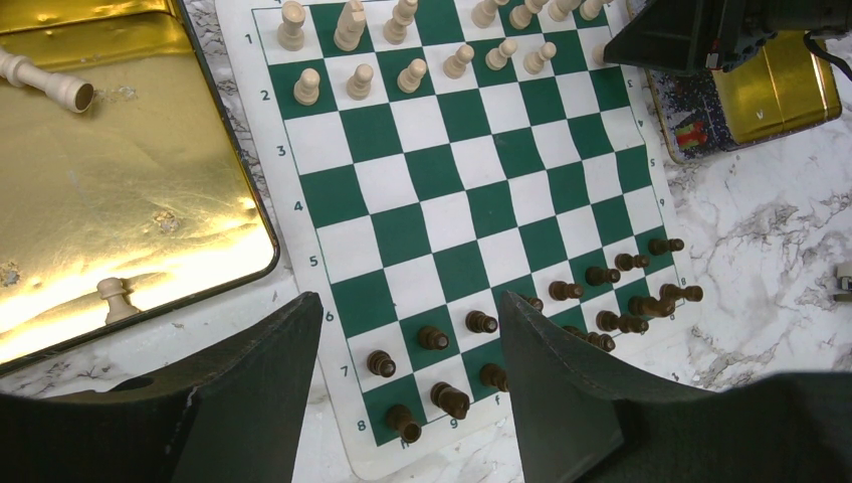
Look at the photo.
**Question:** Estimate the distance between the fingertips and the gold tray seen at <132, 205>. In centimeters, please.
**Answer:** 19.3cm.

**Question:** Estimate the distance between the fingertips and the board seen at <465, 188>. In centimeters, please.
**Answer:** 18.6cm.

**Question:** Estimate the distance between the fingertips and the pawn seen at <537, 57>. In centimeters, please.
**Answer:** 26.9cm.

